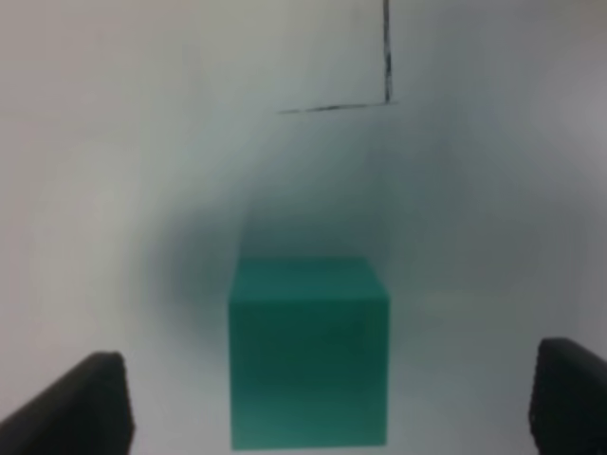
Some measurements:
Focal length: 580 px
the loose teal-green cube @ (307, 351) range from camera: 13.9 centimetres
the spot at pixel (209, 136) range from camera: 17.1 centimetres
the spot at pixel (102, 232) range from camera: 17.3 centimetres
